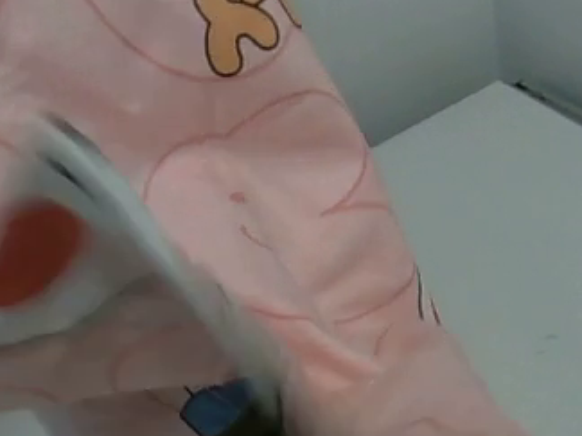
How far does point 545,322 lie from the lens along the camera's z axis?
56.2 centimetres

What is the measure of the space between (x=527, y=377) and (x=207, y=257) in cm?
45.9

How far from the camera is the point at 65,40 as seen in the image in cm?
15.7

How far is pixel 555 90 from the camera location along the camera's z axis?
861mm

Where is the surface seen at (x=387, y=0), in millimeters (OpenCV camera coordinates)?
(111, -245, 816)

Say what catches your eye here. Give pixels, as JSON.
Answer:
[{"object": "pillowcase", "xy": [252, 203]}]

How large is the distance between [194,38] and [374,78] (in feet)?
2.367

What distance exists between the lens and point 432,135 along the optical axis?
2.650 ft

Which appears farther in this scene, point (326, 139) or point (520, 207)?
point (520, 207)

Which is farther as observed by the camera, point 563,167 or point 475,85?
point 475,85

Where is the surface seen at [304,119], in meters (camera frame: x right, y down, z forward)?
(0.003, -0.022, 0.160)

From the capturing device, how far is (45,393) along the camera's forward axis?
150 millimetres

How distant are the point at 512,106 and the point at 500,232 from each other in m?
0.211

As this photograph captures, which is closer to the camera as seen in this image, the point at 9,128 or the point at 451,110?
the point at 9,128

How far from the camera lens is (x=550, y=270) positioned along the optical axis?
0.603 metres

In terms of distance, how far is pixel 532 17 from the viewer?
2.736ft

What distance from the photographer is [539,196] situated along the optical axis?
0.679 metres

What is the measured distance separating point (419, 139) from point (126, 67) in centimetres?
67.9
